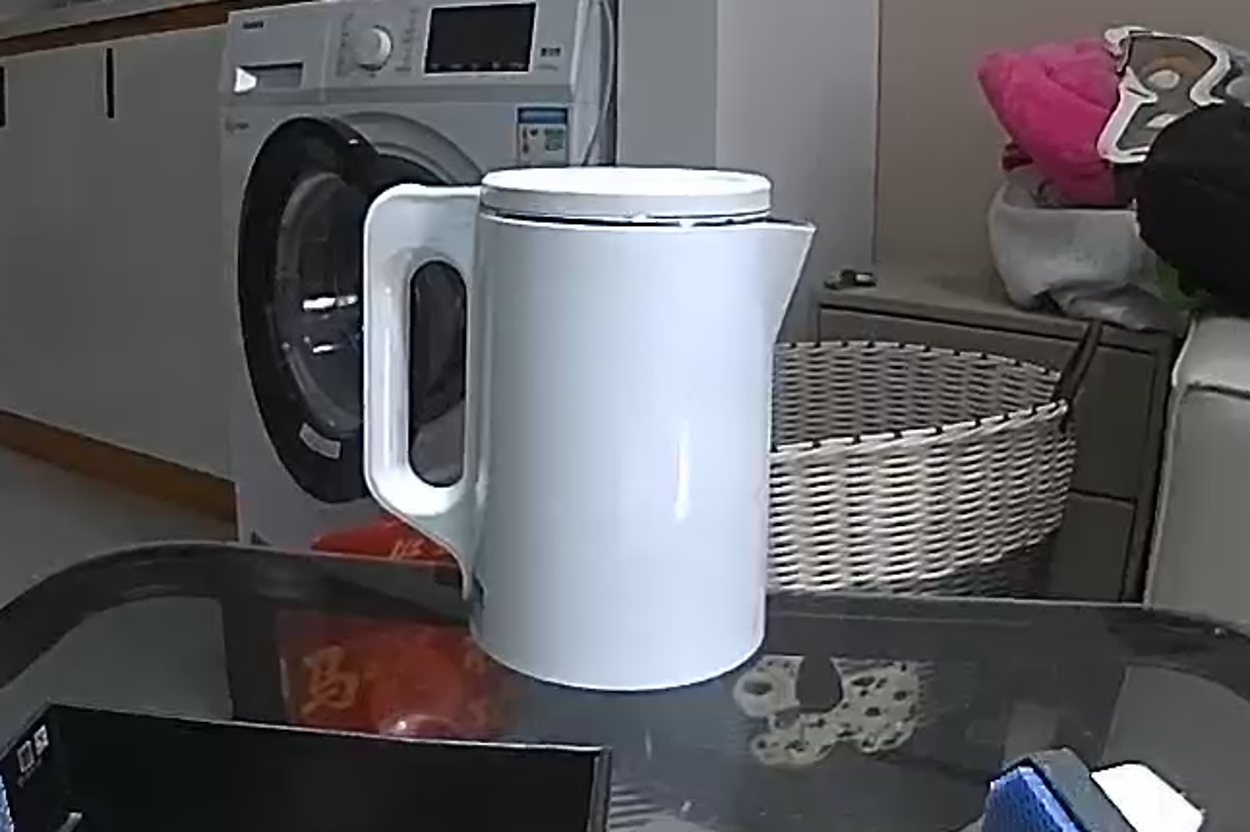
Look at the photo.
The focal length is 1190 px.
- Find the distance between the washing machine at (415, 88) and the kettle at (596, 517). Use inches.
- 38.8in
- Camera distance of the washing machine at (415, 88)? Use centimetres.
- 137.8cm
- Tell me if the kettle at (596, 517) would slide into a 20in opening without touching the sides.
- yes
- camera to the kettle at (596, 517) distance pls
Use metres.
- 0.509m
